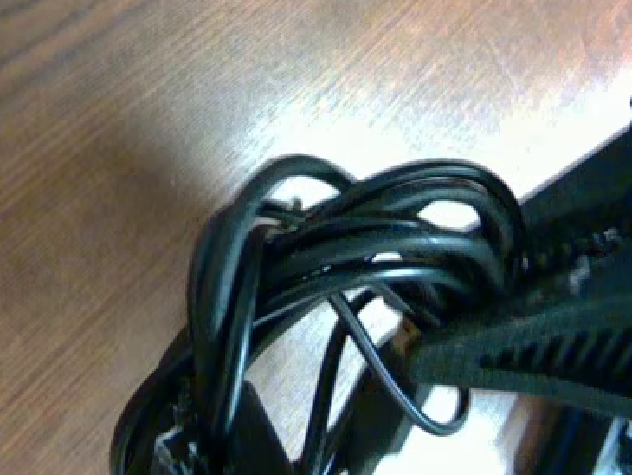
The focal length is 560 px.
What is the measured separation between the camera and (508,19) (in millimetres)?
336

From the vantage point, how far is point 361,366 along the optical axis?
25.0 centimetres

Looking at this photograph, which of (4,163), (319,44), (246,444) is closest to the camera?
(246,444)

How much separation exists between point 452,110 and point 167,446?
0.26m

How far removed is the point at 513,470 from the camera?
33.5cm

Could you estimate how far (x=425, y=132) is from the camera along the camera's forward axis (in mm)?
284

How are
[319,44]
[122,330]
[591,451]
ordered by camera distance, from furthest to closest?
[591,451]
[319,44]
[122,330]

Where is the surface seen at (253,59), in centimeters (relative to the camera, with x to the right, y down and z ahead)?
(-2.4, -6.9, 21.5)

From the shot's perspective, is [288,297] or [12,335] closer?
[288,297]

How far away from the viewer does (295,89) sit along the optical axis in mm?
229

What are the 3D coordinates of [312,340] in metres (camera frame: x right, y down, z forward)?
(-0.002, 0.042, 0.235)

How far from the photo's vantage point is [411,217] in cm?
11.2

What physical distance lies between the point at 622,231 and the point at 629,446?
0.28 m

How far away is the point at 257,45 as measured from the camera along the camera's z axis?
8.51 inches

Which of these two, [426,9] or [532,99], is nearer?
[426,9]

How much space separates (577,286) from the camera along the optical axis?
120mm

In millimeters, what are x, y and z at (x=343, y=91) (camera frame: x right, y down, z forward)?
(11, -64, 248)

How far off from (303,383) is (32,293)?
115 millimetres

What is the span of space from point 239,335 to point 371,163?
180 mm

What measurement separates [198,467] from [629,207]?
0.357ft

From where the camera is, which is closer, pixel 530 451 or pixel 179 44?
pixel 179 44

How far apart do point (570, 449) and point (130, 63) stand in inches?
12.48

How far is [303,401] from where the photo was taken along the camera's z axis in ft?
0.76
